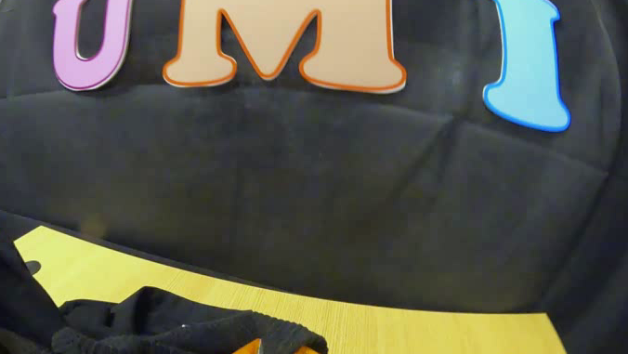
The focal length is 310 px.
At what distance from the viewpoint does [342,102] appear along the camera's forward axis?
413 millimetres

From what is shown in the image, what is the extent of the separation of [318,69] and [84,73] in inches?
16.64

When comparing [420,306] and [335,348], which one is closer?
[335,348]

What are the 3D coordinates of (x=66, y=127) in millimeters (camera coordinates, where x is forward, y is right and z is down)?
(454, -471, -142)

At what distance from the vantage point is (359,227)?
448 mm

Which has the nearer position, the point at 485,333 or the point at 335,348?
the point at 335,348

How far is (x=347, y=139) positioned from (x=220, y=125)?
0.18m

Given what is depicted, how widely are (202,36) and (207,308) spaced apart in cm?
44.7

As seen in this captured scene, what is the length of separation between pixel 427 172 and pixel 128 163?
1.587ft

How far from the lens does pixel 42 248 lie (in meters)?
0.41

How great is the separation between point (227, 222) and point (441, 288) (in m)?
0.38

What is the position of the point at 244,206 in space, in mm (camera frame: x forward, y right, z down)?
(463, -106, 50)

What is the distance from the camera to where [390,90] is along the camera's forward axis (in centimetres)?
40.2

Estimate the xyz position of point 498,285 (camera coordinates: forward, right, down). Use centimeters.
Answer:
(43.5, 33.2, 18.9)

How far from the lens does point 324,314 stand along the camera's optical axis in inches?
15.97

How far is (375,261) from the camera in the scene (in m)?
0.46

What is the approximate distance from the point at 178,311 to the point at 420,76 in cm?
48.8

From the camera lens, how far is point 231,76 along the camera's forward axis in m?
0.42

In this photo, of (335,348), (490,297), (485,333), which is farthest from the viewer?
(490,297)

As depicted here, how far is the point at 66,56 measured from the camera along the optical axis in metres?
0.41

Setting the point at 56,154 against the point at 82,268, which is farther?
the point at 56,154

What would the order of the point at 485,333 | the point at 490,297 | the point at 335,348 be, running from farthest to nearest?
the point at 490,297
the point at 485,333
the point at 335,348

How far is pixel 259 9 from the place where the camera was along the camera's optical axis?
382 mm
